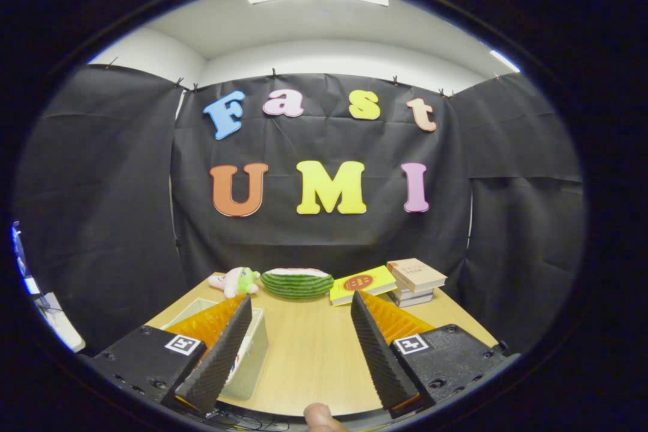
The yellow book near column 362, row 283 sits 74 centimeters from the camera.
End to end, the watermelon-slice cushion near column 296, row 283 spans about 29 centimeters.
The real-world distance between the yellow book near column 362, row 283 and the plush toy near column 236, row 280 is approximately 53 centimeters.
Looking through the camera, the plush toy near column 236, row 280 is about 73 centimeters away.
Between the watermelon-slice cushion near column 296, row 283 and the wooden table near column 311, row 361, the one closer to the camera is the wooden table.
